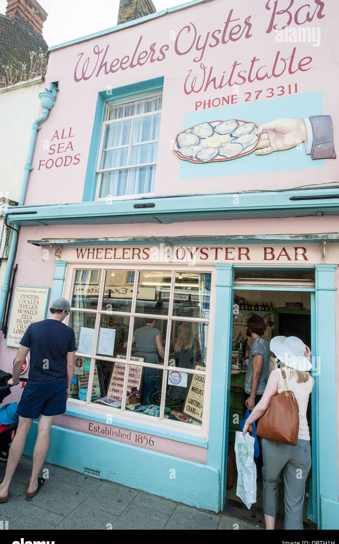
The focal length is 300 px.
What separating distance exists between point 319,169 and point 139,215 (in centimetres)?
230

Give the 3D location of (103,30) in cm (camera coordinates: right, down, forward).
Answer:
(-118, -434, 542)

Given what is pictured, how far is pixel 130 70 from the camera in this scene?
5.08 meters

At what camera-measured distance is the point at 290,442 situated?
2593 mm

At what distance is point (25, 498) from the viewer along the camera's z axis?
11.1ft

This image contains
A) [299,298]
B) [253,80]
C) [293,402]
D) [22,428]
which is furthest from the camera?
[299,298]

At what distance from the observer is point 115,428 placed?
157 inches

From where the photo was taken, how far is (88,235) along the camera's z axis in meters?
4.70

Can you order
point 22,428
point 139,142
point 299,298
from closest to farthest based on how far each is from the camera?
point 22,428 → point 139,142 → point 299,298

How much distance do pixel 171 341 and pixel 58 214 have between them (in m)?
2.64

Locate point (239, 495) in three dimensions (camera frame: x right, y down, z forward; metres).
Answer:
(0.75, 2.38, 3.14)

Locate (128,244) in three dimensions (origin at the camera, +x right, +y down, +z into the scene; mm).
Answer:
(-597, -404, 4363)

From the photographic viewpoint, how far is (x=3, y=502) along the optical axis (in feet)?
10.7

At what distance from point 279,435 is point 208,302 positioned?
171 centimetres

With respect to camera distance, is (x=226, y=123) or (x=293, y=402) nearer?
(x=293, y=402)

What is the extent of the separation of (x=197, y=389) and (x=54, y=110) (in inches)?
215

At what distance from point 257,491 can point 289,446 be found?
5.52ft

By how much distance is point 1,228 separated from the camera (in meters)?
5.41

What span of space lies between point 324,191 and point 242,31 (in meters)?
2.81

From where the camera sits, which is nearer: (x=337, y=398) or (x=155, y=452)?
(x=337, y=398)

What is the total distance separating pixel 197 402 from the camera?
3.78 meters

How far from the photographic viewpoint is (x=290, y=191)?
346 centimetres
